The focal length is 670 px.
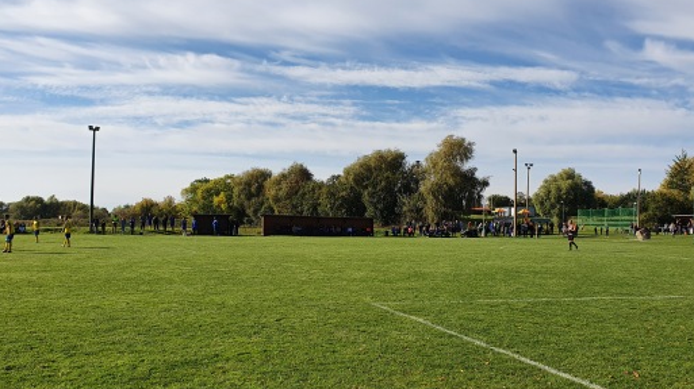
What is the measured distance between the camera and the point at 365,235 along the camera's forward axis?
2460 inches

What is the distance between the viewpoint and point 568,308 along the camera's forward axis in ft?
39.4

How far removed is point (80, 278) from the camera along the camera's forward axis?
15.9 meters

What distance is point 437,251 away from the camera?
30829 millimetres

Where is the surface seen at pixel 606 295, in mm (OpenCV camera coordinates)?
(5435, 2111, 14076)

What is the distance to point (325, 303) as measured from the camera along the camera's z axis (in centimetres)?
1215

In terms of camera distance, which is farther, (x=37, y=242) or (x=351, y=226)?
(x=351, y=226)

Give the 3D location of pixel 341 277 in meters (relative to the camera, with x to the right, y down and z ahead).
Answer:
(-0.14, 2.14, 17.12)

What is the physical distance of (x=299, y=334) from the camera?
9.09 meters

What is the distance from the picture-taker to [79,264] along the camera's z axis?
2051cm

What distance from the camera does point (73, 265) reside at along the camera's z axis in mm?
19948

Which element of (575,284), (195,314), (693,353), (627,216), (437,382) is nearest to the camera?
(437,382)

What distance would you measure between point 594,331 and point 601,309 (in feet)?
7.78

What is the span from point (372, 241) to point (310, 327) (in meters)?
36.5

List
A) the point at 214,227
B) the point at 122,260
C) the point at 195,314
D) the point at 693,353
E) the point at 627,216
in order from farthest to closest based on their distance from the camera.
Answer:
the point at 627,216 → the point at 214,227 → the point at 122,260 → the point at 195,314 → the point at 693,353

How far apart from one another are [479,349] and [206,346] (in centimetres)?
340

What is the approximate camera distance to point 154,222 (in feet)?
188

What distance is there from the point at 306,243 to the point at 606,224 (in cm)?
4681

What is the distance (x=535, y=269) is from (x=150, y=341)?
48.5 feet

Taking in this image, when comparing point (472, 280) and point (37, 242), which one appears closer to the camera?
point (472, 280)

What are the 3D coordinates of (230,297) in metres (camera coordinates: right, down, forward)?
(-2.22, 1.98, 12.68)

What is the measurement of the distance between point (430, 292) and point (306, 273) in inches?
192

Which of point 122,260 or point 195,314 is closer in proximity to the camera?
point 195,314
